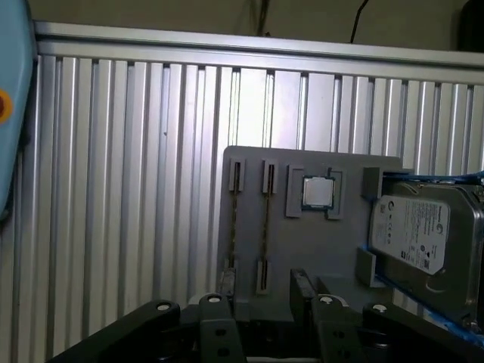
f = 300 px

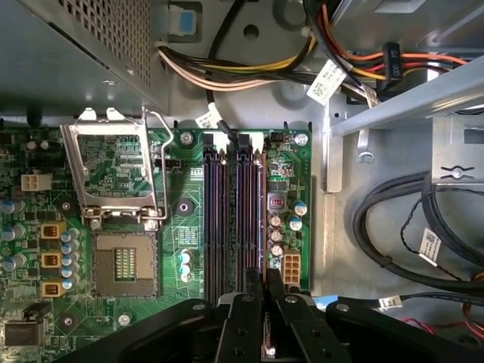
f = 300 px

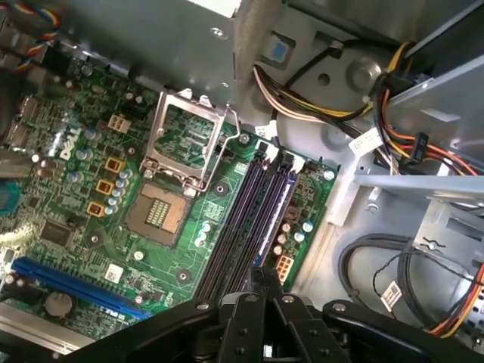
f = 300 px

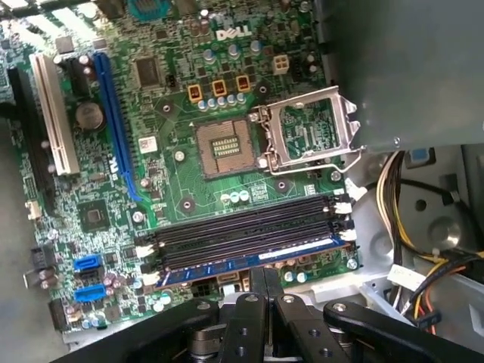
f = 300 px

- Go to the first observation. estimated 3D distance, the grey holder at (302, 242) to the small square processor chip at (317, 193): 5.9 cm
